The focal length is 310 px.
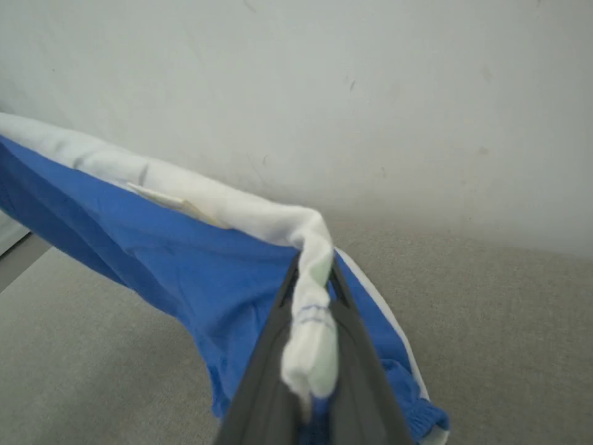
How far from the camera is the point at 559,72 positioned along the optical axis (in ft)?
0.777

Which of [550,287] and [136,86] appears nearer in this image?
[550,287]

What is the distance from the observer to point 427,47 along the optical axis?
275 millimetres

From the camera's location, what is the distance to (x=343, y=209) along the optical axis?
512 millimetres

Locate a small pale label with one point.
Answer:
(167, 198)

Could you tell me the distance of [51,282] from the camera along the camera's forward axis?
0.450 meters

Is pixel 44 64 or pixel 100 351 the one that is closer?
pixel 100 351

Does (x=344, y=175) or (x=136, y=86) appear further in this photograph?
(x=136, y=86)

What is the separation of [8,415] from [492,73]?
0.572m

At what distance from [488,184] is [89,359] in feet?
1.564

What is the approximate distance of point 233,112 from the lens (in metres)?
0.470

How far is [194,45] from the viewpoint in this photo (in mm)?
411

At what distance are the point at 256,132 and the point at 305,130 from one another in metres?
0.092

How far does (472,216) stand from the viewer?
0.392 meters

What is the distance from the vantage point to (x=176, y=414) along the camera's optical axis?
0.250 metres

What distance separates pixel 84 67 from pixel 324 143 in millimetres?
488

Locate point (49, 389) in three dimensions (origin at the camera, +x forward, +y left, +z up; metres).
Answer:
(0.307, 0.246, -0.166)

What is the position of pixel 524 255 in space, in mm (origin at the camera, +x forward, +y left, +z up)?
(273, -214, -31)
